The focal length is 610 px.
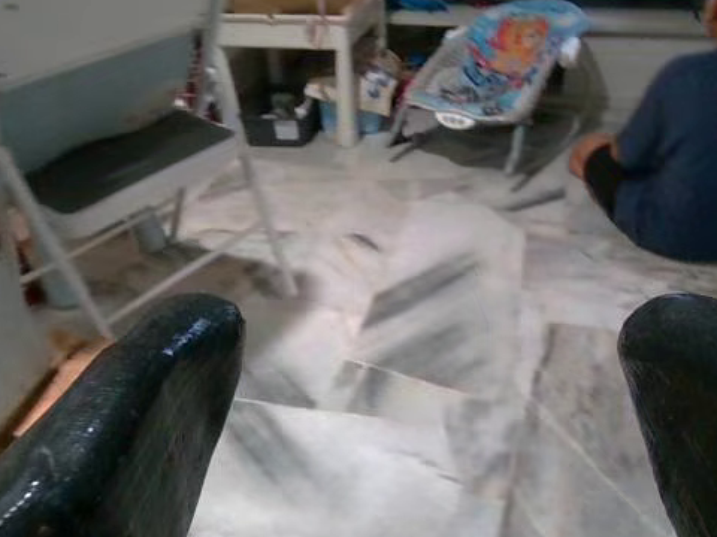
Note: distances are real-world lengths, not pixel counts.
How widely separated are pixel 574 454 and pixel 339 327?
0.52 m

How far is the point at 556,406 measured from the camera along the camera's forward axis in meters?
1.04

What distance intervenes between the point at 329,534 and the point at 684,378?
0.89 metres

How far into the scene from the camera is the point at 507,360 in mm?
1143

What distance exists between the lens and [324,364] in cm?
116.6

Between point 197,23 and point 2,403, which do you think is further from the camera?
point 197,23

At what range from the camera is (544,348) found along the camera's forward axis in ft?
3.81

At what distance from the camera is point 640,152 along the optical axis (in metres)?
1.33

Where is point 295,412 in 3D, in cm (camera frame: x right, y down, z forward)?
(-11.3, 25.7, 107.5)

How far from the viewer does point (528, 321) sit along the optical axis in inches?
48.21

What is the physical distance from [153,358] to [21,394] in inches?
35.47

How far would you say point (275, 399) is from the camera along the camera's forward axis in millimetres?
1104

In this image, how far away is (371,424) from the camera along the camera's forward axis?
1040 millimetres

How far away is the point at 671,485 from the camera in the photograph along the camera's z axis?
0.283ft

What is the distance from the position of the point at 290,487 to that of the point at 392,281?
0.55 m

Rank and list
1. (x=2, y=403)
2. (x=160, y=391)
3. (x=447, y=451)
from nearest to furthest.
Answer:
(x=160, y=391) < (x=2, y=403) < (x=447, y=451)

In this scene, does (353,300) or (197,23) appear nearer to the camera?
(197,23)

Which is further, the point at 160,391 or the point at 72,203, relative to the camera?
the point at 72,203

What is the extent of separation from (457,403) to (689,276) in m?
0.64

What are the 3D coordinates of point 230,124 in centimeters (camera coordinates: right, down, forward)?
(-23.7, -26.7, 115.0)

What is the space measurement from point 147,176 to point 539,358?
77.1 centimetres

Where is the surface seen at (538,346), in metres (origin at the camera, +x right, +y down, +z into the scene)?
(0.350, 0.154, 1.167)

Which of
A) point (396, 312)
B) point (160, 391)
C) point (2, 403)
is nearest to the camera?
point (160, 391)
